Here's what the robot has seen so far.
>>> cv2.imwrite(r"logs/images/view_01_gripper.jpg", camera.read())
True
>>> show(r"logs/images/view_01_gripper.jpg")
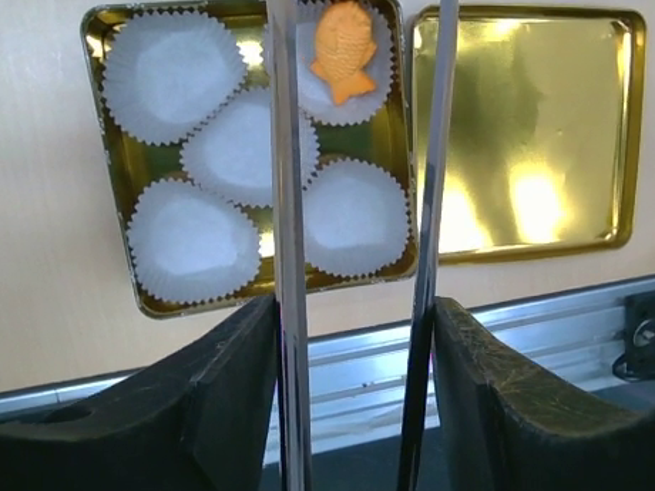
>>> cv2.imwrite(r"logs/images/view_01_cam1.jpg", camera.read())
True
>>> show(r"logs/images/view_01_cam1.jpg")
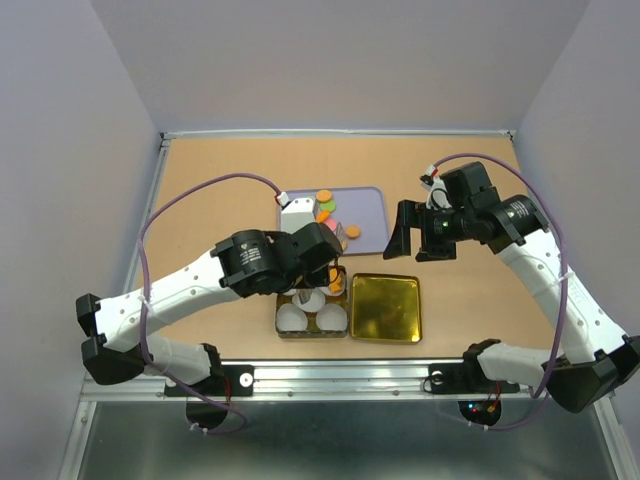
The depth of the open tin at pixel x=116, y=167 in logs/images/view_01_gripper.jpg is 32 cm.
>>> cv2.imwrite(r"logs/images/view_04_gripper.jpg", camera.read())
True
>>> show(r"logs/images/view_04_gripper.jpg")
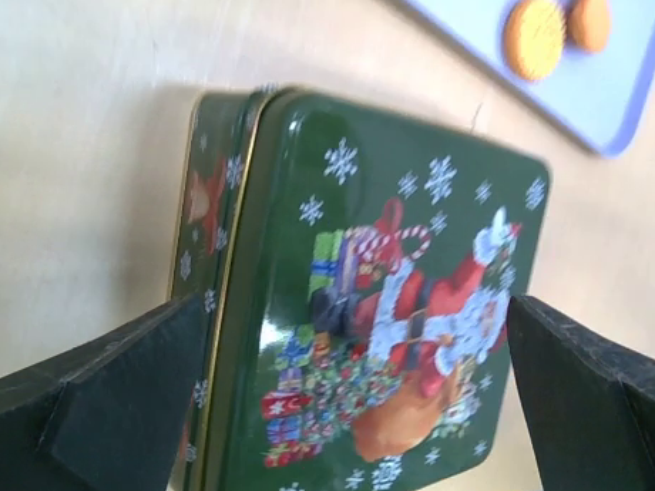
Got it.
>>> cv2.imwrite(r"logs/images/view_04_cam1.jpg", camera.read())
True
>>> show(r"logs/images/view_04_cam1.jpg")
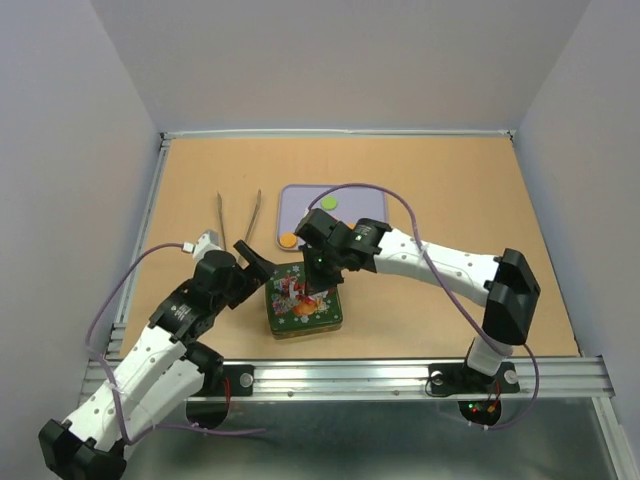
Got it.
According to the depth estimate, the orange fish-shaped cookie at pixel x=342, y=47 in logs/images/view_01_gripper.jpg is 33 cm from the camera.
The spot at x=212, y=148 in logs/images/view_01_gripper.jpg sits 33 cm from the camera.
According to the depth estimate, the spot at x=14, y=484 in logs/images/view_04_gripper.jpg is 8 cm from the camera.
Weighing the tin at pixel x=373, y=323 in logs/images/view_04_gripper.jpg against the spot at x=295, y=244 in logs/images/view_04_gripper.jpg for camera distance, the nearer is the spot at x=295, y=244 in logs/images/view_04_gripper.jpg.
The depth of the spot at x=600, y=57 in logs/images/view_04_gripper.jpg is 38 cm.
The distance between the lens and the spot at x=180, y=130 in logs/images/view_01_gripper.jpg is 33 cm.
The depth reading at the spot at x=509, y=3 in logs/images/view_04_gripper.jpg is 31 cm.
